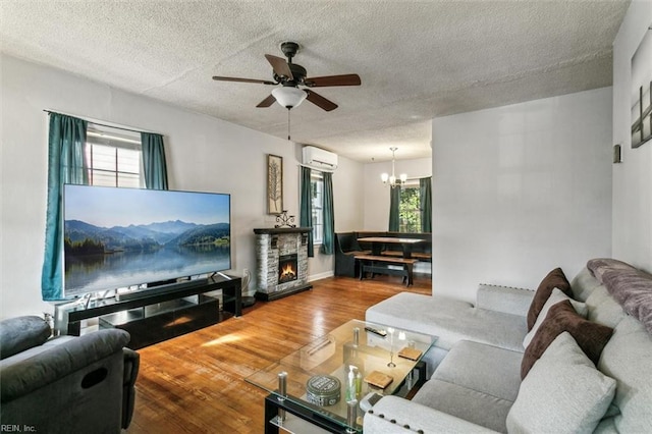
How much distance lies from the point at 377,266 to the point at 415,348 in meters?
4.30

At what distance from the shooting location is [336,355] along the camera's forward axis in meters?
2.18

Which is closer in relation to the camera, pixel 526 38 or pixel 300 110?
pixel 526 38

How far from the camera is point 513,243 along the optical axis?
3.78m

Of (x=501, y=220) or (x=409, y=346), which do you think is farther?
(x=501, y=220)

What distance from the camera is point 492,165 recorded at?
3.92 m

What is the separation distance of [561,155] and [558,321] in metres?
2.91

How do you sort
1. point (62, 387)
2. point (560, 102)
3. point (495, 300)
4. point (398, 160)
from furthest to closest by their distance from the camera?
1. point (398, 160)
2. point (560, 102)
3. point (495, 300)
4. point (62, 387)

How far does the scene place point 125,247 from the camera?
3.04 meters

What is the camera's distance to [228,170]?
14.8ft

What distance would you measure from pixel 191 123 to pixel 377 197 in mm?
5035

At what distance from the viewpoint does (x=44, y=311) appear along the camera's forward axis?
9.25 feet

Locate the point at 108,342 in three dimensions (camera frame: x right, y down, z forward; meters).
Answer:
(-1.08, 0.62, 1.48)

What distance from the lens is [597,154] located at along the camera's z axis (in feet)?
10.9

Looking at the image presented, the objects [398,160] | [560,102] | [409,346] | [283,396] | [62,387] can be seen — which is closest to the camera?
[62,387]

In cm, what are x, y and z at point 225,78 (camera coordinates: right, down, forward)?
(-78, -108, 233)

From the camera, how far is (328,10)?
6.69 feet

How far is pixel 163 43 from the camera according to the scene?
95.9 inches

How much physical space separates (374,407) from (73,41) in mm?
3338

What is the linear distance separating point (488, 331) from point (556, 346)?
112cm

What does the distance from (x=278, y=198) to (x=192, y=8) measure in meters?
3.51

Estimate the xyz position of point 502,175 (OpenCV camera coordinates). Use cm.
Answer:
(228, -53, 385)

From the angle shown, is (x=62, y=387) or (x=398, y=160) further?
(x=398, y=160)
